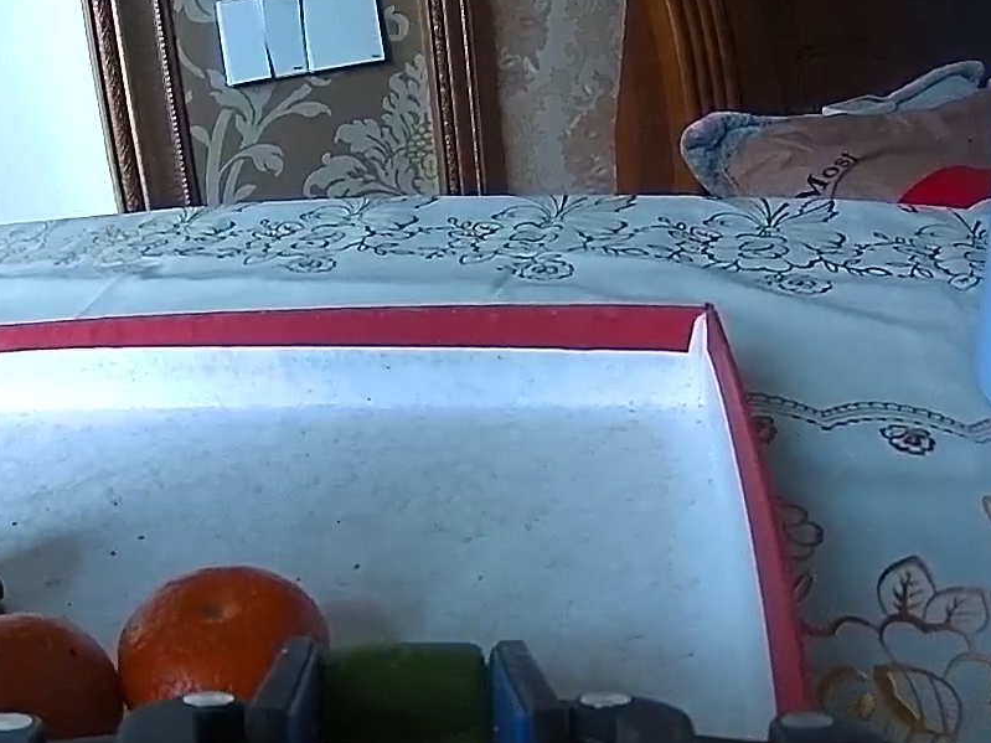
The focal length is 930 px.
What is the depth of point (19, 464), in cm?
30.2
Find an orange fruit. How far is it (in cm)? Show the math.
Pixel: (206, 630)
Edges: (119, 640), (326, 626)
Apparent size = √((326 - 119)² + (640 - 626)²) = 207 px
Real size ≈ 4.1 cm
Depth = focal length · real size / apparent size = 930 · 4.1 / 207 = 18.4 cm
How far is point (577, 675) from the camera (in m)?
0.19
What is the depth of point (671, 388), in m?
0.28
